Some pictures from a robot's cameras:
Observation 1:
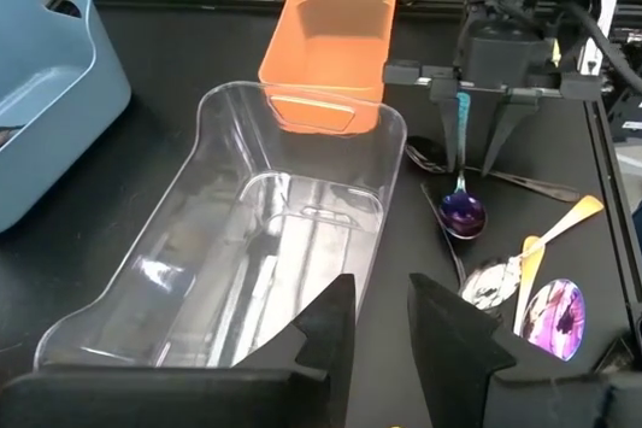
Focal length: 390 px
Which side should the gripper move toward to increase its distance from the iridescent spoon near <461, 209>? left
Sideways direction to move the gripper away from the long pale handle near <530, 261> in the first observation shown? left
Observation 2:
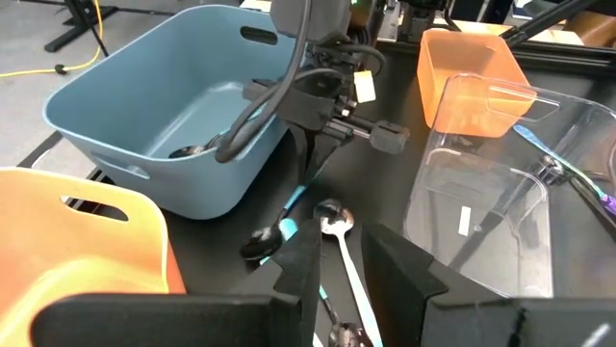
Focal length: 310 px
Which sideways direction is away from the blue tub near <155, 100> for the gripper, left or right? right
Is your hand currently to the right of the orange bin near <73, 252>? Yes.
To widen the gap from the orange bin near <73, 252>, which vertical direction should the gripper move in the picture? up
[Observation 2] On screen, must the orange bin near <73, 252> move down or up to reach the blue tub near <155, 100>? up
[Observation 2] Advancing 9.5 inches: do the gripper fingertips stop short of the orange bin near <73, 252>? No.
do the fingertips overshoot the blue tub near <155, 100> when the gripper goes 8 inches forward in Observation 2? No.
